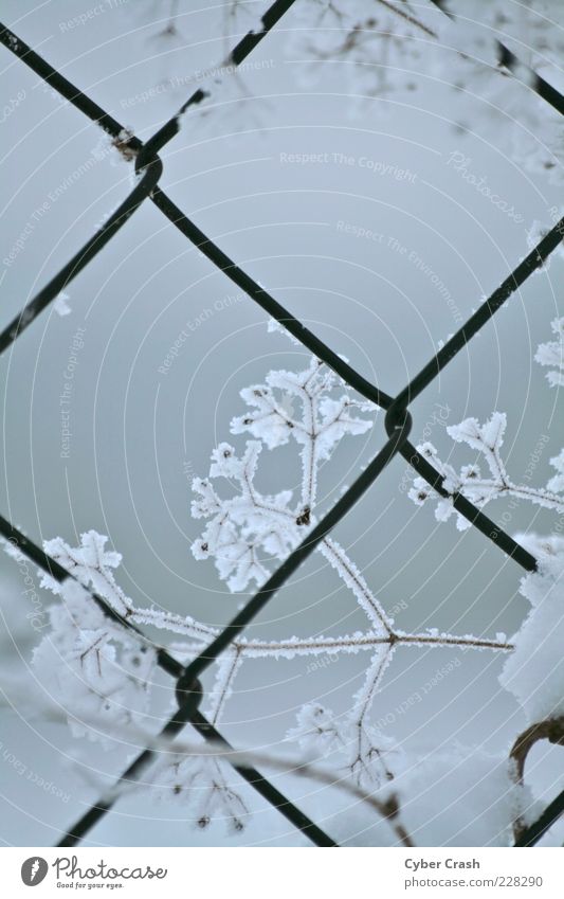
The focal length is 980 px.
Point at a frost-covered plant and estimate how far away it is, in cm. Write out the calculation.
Position in the image: (242, 563)
Opposite edges: (162, 796), (335, 377)
Span in pixels = √((335 − 162)² + (796 − 377)²) = 453 px
True span ≈ 7.2 cm
Distance from the camera = focal length × true span ÷ span in pixels = 980 × 7.2 ÷ 453 = 15.6 cm
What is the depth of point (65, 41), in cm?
15.5
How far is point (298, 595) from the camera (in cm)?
15.8
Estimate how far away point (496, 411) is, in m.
0.16
